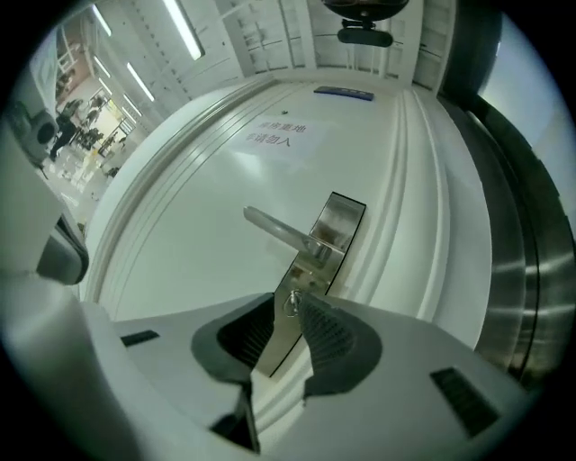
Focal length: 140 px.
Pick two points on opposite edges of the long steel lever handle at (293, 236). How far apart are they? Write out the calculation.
Physical span ≈ 12.8 cm
Edge pixels: (244, 207), (327, 257)
Span in the image = √((327 − 244)² + (257 − 207)²) = 97 px
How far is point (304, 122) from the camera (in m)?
0.37
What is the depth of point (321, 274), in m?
0.19
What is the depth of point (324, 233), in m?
0.22
